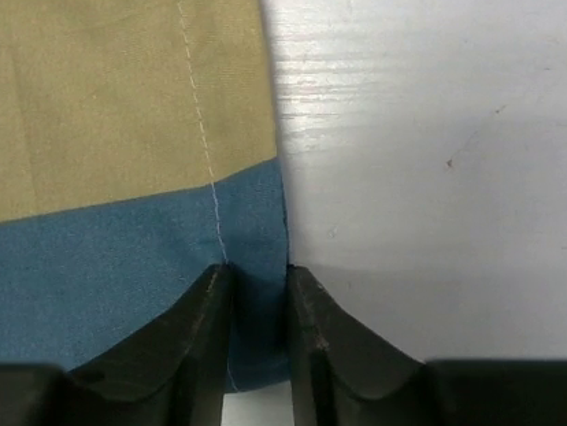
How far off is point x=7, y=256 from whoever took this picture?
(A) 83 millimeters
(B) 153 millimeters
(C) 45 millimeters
(B) 153 millimeters
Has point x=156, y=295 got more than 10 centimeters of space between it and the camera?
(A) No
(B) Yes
(B) Yes
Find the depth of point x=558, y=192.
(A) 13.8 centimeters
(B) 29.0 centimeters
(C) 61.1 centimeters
(A) 13.8 centimeters
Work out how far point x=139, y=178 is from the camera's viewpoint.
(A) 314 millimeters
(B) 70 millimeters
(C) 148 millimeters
(C) 148 millimeters
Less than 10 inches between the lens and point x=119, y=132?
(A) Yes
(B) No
(A) Yes
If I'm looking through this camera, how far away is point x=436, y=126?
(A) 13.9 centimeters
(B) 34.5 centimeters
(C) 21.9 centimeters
(A) 13.9 centimeters
